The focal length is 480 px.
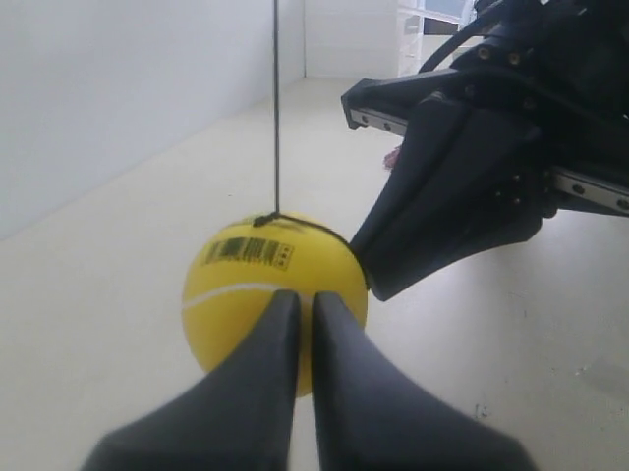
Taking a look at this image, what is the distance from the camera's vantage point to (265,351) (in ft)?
0.279

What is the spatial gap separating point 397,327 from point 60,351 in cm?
24.8

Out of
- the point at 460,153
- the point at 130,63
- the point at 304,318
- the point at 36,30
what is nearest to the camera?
the point at 304,318

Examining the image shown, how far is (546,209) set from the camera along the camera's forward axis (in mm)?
186

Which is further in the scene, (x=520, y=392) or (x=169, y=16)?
(x=169, y=16)

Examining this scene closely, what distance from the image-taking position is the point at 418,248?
0.580 feet

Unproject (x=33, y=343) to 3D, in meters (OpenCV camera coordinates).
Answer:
(-0.207, 0.097, 0.362)

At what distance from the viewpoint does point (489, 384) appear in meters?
0.316

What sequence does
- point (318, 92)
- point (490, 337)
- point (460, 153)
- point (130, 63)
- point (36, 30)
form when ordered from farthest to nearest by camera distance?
point (318, 92) → point (130, 63) → point (36, 30) → point (490, 337) → point (460, 153)

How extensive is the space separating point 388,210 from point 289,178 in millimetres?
453

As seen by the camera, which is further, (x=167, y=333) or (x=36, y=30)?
(x=36, y=30)

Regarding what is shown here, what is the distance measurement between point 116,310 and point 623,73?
14.59 inches

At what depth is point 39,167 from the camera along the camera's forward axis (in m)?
0.519

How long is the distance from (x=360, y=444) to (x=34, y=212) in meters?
0.560

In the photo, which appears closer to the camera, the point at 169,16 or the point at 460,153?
the point at 460,153

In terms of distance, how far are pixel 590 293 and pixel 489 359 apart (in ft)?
0.411

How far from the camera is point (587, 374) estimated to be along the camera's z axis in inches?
12.65

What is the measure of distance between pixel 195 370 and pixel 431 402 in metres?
0.291

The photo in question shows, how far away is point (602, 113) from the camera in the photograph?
6.62 inches

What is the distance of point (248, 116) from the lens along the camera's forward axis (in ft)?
2.892

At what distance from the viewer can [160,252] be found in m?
0.471

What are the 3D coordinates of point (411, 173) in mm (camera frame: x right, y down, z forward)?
(36, -15, 177)

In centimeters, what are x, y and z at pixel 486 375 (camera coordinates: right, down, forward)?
(11.4, 10.7, 32.2)
